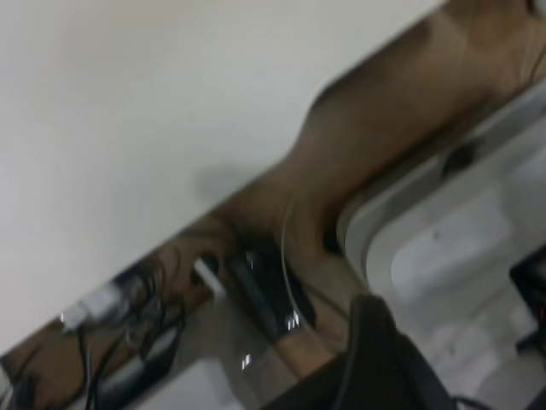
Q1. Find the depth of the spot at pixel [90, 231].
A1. ~14.9 inches.

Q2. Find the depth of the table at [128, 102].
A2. ~14.5 inches.

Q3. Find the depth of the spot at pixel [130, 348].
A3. ~49.7 inches.

